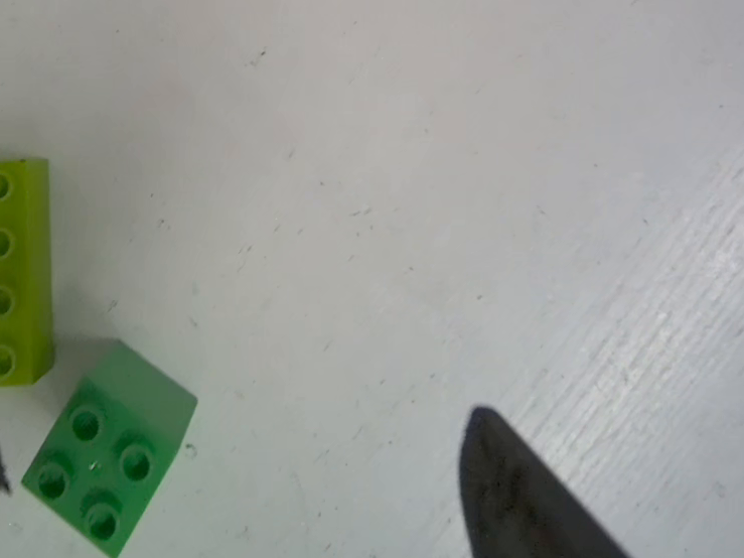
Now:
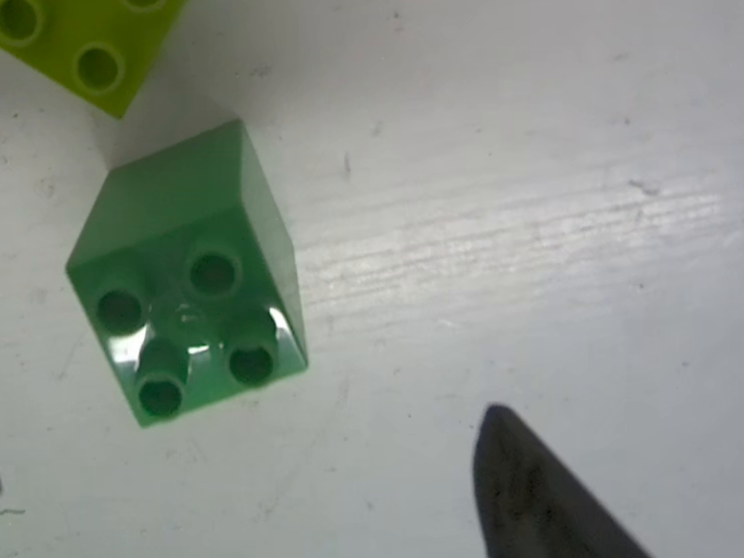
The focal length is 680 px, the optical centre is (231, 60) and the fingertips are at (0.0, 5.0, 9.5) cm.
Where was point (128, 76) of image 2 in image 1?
[18, 356]
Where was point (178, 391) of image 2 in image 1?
[115, 524]
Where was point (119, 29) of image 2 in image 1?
[1, 333]
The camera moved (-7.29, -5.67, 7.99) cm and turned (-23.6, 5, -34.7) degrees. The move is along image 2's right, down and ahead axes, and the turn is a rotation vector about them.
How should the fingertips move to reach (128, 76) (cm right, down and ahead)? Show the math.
Same point in image 1: (18, 356)
Lens distortion: small
Corrected for the turn = (18, 356) rotated by (23.6, -5, 34.7) degrees = (-84, -105)
Disparity in x = -84 - 128 = -212 px
Pixels from centre = -84 - 231 = -315 px
Depth = (focal length * move right - pixels from centre * move ahead) / disparity = (680 * (-7.29) - (-315) * 7.99) / (-212) = (-4957.2 - (-2516.85)) / (-212) = -2440.35 / (-212) = 11.5 cm
Right of the camera = (x - centre x) * depth / focal length = (128 - 231) * 11.5 / 680 = -1.7 cm
Down from the camera = (y - centre y) * depth / focal length = (76 - 60) * 11.5 / 680 = 0.3 cm
From the fingertips = (right, down, depth) - fingertips = (-1.7, 0.3, 11.5) - (0.0, 5.0, 9.5) = (-1.7, -4.7, 2.0) cm
Between the fingers? no
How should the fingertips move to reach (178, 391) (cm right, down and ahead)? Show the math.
Same point in image 1: (115, 524)
Lens distortion: small
Corrected for the turn = (115, 524) rotated by (23.6, -5, 34.7) degrees = (-66, 69)
Disparity in y = 69 - 391 = -322 px
Pixels from centre = 69 - 60 = 9 px
Depth = (focal length * move down - pixels from centre * move ahead) / disparity = (680 * (-5.67) - 9 * 7.99) / (-322) = (-3855.6 - 71.91) / (-322) = -3927.51 / (-322) = 12.2 cm
Right of the camera: about -0.9 cm
Down from the camera: about 5.6 cm
From the fingertips = (right, down, depth) - fingertips = (-0.9, 5.6, 12.2) - (0.0, 5.0, 9.5) = (-0.9, 0.6, 2.7) cm
Between the fingers? no
